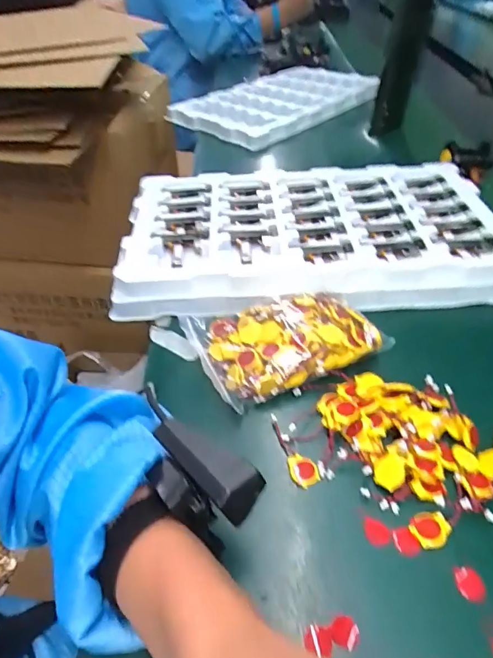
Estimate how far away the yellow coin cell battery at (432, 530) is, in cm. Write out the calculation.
Edge pixels: (407, 528), (452, 528)
True size ~ 2.9 cm
Size in pixels = 452 - 407 = 45 px
Focal length ~ 440 px
Depth = focal length * true size / size in pixels = 440 * 2.9 / 45 = 28.4 cm
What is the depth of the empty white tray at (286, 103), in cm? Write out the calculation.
Edge pixels: (199, 132), (378, 78)
True size ~ 38.1 cm
Size in pixels = sqrt((378 - 199)**2 + (132 - 78)**2) = 187 px
Depth = focal length * true size / size in pixels = 440 * 38.1 / 187 = 89.6 cm
